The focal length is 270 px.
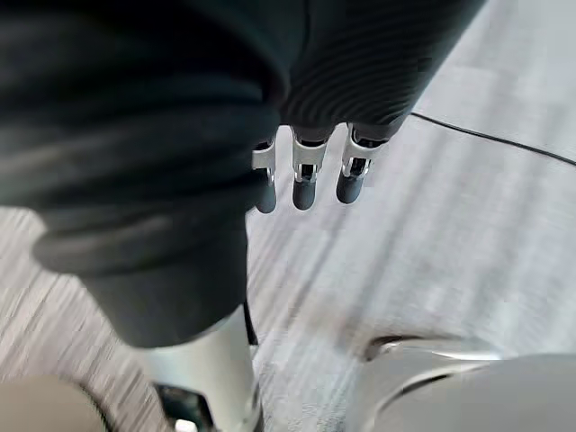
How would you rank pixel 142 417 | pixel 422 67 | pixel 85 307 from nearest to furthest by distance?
pixel 422 67, pixel 142 417, pixel 85 307

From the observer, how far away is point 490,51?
57.7cm

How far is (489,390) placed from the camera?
209mm

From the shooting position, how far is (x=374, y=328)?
51.8 centimetres

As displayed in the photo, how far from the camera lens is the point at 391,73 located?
0.223 ft

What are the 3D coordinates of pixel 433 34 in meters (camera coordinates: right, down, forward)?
(0.034, -0.043, 0.061)

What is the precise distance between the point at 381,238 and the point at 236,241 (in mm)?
535

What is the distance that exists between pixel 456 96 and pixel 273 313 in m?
0.612

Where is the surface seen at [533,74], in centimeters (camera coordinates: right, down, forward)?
(50.6, -30.7, 53.4)

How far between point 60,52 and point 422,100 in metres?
0.716

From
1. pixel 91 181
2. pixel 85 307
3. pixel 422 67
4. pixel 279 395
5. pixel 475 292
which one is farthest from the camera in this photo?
pixel 85 307

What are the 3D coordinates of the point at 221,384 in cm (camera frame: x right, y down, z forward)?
(-1.7, 4.6, 8.0)

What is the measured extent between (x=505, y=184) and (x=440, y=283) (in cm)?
22.0

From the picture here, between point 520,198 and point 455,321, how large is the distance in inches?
9.93

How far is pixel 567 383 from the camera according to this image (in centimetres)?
17.3

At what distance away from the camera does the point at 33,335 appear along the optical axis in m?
0.888

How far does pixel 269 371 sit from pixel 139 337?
22.74 inches

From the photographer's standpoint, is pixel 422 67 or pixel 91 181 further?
pixel 422 67

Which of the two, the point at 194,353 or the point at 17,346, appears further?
the point at 17,346

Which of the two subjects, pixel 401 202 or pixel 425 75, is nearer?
pixel 425 75

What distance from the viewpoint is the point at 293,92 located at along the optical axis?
0.245 feet

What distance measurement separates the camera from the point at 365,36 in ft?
0.184

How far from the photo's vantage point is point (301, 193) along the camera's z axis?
186mm
